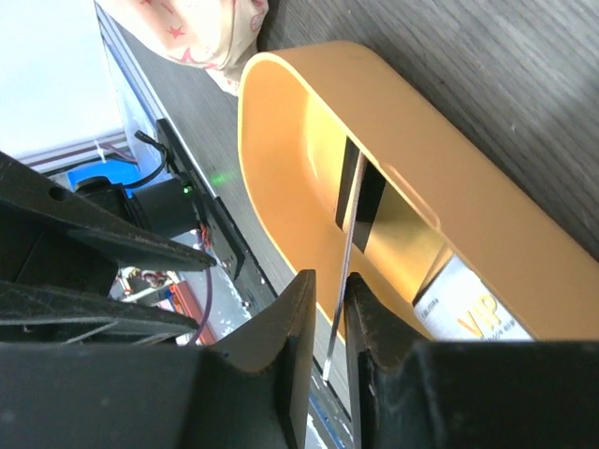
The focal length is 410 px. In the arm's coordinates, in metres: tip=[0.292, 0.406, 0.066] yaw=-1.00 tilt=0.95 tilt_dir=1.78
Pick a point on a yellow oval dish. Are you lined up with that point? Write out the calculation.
Yellow oval dish: at (322, 94)
Going straight down, the gripper lands at: (410, 237)
Gap right in the image ~ -0.011 m
Gap up in the image ~ 0.063 m
Image right, in the arm's axes = (cos(yaw), sin(yaw)) = (cos(-1.00), sin(-1.00)) = (0.540, -0.841)
Image up, in the arm's axes = (-sin(yaw), cos(yaw)) = (0.841, 0.540)
Move = gap right * image right + gap up * image up = -0.011 * (0.540, -0.841) + 0.063 * (0.841, 0.540) = (0.047, 0.043) m
Target = tip + move = (0.292, 0.406) + (0.047, 0.043) = (0.339, 0.449) m
Length of the move = sqrt(0.047**2 + 0.043**2) = 0.064 m
Lined up (within 0.02 m)? 0.064 >= 0.02, so no
